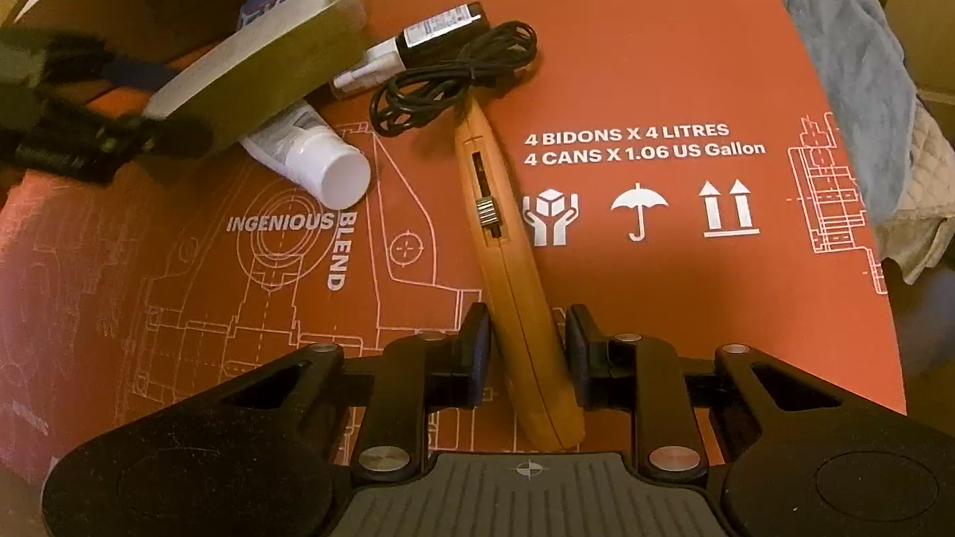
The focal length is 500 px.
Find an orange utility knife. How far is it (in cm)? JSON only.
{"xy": [550, 416], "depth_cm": 12.4}
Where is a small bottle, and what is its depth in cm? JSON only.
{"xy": [436, 39], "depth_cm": 22.9}
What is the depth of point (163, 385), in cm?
18.1
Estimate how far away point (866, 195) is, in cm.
49.7
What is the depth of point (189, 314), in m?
0.200
